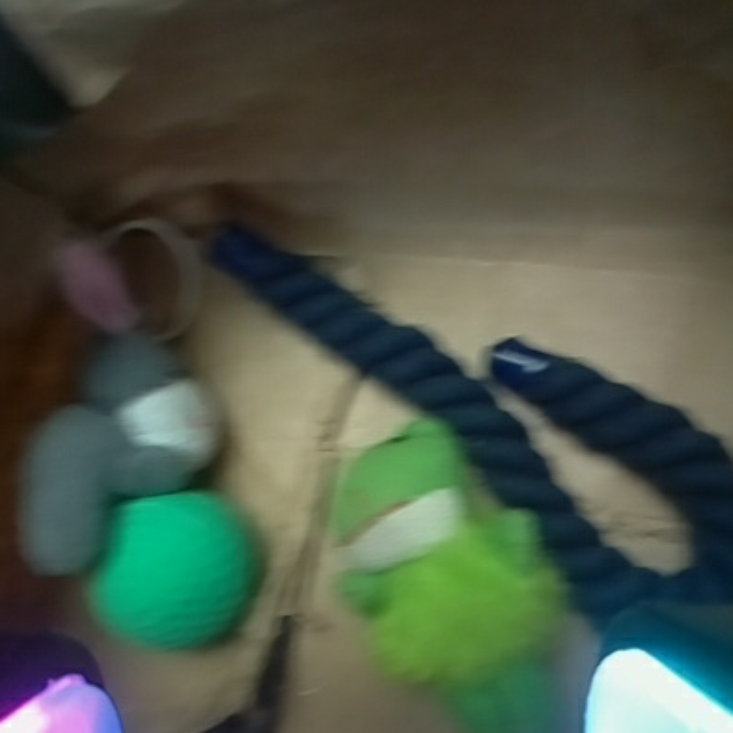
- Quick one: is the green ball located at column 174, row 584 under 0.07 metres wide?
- yep
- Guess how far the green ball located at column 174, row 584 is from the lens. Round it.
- 0.14 metres
